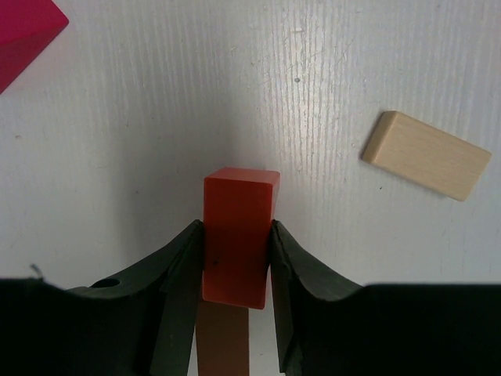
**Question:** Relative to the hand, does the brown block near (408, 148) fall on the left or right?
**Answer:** right

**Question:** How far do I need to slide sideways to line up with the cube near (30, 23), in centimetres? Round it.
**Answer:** left: 10 cm

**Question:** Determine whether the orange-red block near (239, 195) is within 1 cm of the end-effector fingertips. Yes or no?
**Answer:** no

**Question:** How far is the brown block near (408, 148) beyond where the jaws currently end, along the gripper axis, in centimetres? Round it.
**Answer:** 4 cm

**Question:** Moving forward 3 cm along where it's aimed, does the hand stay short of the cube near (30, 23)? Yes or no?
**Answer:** yes

